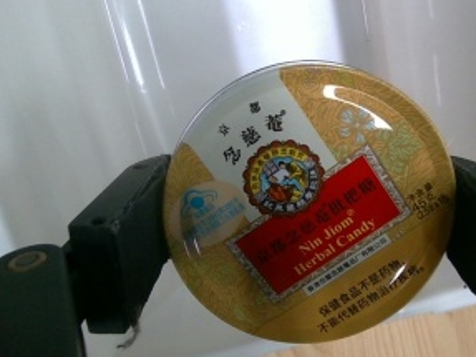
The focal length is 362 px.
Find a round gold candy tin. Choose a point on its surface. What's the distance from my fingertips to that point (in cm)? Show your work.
Where the fingertips would meet: at (303, 178), depth ≈ 11.2 cm
Round gold candy tin: at (309, 203), depth ≈ 7.9 cm
Forward = object depth - fingertip depth = 7.9 - 11.2 = -3.3 cm
Right of the fingertips ≈ -0.1 cm
Down from the fingertips ≈ 0.3 cm
Straight-line distance = √(forward² + right² + down²) = √((-3.3)² + (-0.1)² + 0.3²) = 3.3 cm
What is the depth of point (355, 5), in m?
0.217
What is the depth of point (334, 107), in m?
0.075
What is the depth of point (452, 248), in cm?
8.8
